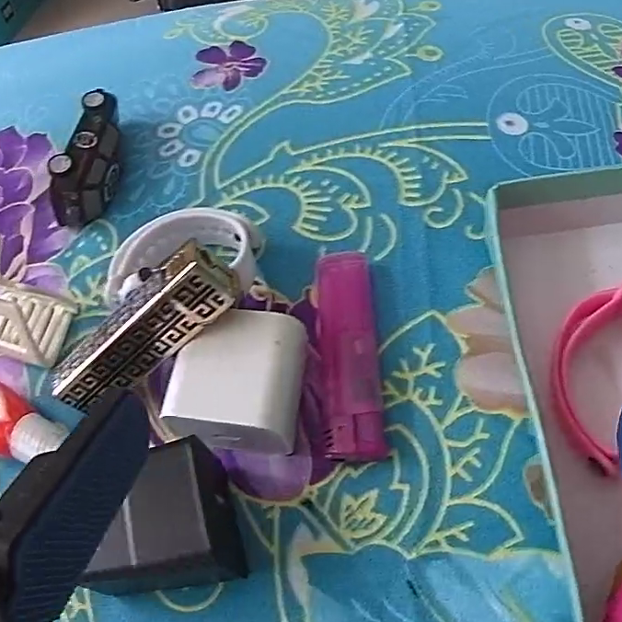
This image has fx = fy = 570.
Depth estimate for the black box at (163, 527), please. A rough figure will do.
~5 in
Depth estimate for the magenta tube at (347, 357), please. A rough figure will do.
~7 in
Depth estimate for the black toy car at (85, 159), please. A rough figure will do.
~9 in
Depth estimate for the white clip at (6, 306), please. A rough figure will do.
~7 in
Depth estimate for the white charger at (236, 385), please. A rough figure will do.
~7 in
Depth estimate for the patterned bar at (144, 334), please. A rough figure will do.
~7 in
